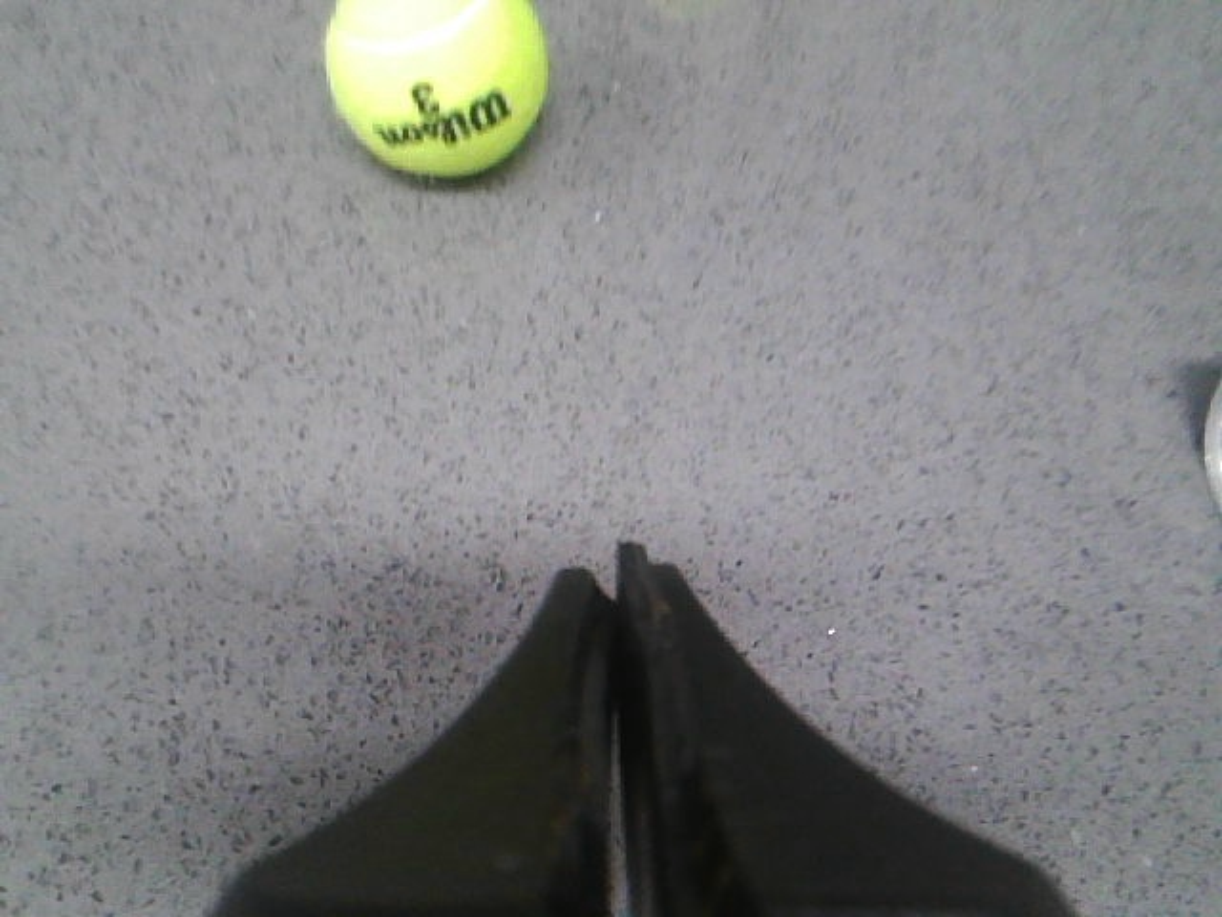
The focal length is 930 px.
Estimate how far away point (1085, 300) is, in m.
0.330
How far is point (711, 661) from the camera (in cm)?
9.2
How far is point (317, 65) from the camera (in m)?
0.334
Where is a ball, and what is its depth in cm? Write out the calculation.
Pixel: (440, 81)
Edge pixels: (331, 88), (545, 88)
Apparent span = 545 - 331 = 214 px
Physical span ≈ 6.5 cm
Distance = focal length * physical span / apparent span = 930 * 6.5 / 214 = 28.2 cm
